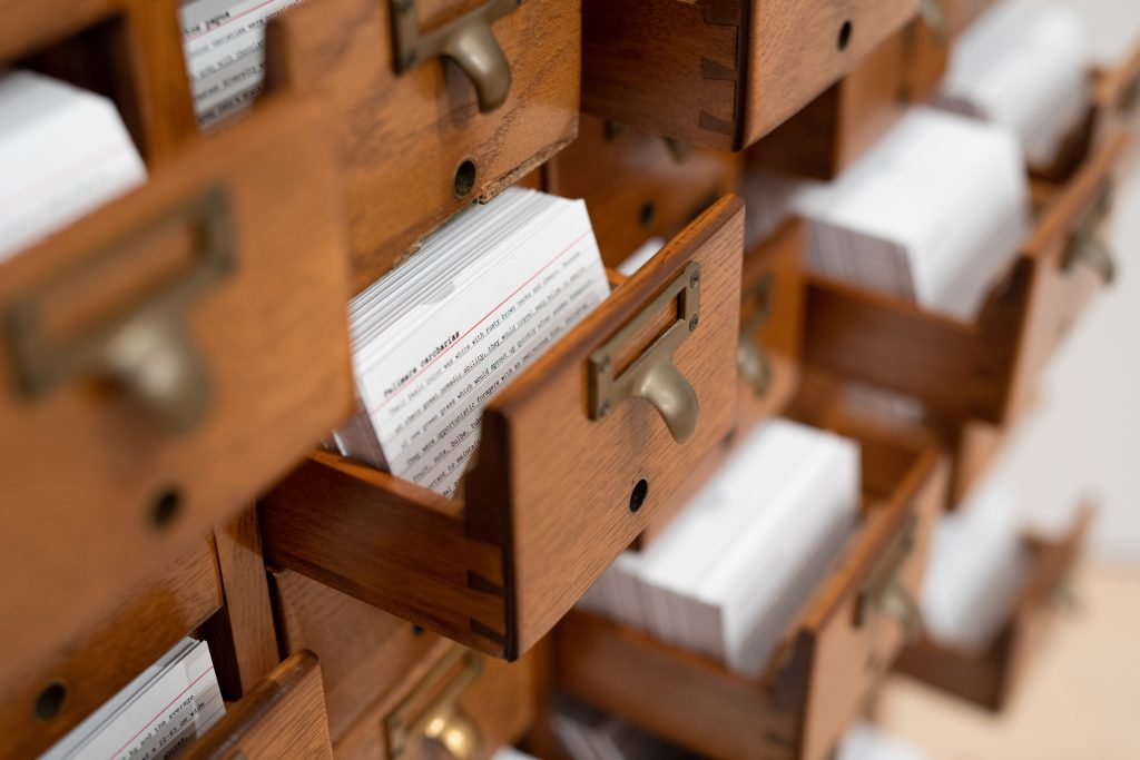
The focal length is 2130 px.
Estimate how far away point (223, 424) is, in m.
0.764
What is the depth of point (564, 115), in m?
0.997
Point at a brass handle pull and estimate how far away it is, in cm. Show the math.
Pixel: (654, 361)
Edges: (603, 417), (693, 263)
Size in the image = sqrt((693 - 603)^2 + (417 - 263)^2) = 178 px
True size ≈ 7.8 cm
Depth = focal length * true size / size in the image = 2130 * 7.8 / 178 = 93.3 cm
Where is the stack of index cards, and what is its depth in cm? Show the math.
Pixel: (464, 329)
Edges: (360, 460), (567, 201)
Size in the image = sqrt((567 - 360)^2 + (460 - 201)^2) = 332 px
True size ≈ 15.1 cm
Depth = focal length * true size / size in the image = 2130 * 15.1 / 332 = 96.9 cm
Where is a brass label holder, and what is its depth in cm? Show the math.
Pixel: (135, 328)
Edges: (32, 396), (233, 237)
Size in the image = sqrt((233 - 32)^2 + (396 - 237)^2) = 256 px
True size ≈ 8.6 cm
Depth = focal length * true size / size in the image = 2130 * 8.6 / 256 = 71.6 cm
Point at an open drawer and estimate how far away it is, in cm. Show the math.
Pixel: (540, 462)
Edges: (360, 599), (739, 300)
Size in the image = sqrt((739 - 360)^2 + (599 - 300)^2) = 483 px
True size ≈ 21.1 cm
Depth = focal length * true size / size in the image = 2130 * 21.1 / 483 = 93.0 cm
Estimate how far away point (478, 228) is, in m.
1.014
